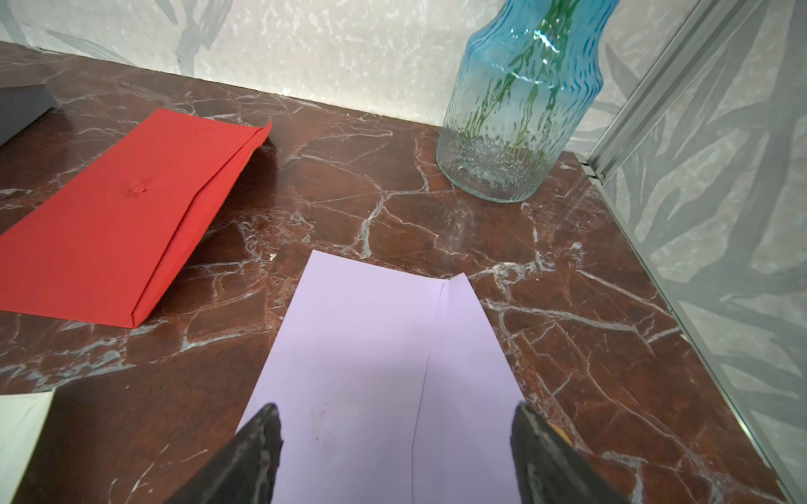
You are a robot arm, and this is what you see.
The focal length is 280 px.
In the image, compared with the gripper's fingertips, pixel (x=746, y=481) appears lower.
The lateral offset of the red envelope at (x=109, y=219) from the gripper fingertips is 214 mm left.
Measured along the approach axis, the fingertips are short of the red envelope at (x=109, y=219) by 135 mm.
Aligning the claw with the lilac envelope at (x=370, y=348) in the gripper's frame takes 17 mm left and 48 mm down.
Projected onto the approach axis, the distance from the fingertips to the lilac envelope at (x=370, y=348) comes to 78 mm.
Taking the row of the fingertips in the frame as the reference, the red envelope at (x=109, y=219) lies above it.
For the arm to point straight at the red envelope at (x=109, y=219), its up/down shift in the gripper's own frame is 16 mm up.
